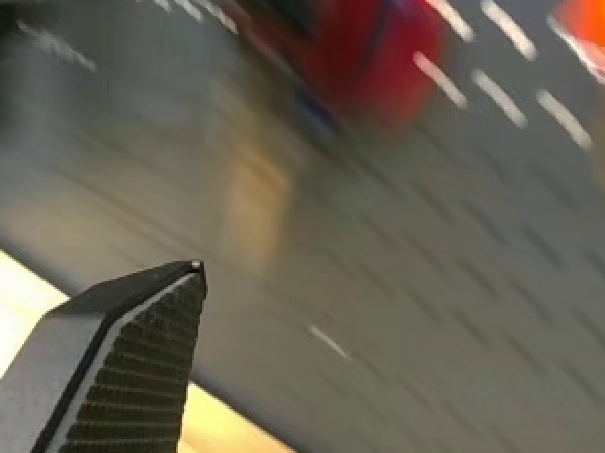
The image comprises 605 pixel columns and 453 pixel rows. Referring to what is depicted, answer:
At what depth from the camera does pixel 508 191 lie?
0.833 ft

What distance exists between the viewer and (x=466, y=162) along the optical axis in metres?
0.261

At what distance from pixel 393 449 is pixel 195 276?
0.283 metres

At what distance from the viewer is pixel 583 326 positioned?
0.256 m

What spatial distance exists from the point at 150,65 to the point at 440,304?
169 mm

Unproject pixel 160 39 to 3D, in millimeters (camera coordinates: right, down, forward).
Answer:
(-60, -81, 350)

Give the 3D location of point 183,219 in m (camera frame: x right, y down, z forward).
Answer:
(-0.058, -0.004, 0.403)

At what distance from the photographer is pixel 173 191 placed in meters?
0.397

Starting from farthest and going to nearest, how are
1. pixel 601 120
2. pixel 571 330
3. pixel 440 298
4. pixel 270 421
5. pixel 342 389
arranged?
pixel 270 421
pixel 342 389
pixel 440 298
pixel 571 330
pixel 601 120

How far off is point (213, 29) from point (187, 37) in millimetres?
19

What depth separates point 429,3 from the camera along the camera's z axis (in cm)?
24.4

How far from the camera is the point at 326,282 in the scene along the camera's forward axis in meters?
0.343

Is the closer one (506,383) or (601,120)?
(601,120)

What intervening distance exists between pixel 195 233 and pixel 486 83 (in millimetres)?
198

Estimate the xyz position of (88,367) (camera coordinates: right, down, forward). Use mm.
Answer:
(-20, 13, 76)

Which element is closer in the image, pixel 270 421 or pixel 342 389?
pixel 342 389

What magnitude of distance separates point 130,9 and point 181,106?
4.7 cm

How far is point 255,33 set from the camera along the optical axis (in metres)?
0.283

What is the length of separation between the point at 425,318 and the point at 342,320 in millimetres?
50

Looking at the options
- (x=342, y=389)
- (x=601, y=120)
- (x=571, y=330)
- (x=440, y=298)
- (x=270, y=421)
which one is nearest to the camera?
(x=601, y=120)

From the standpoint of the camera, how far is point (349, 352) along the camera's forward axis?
0.354m

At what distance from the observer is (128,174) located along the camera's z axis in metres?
0.422

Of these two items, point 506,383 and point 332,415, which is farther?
point 332,415
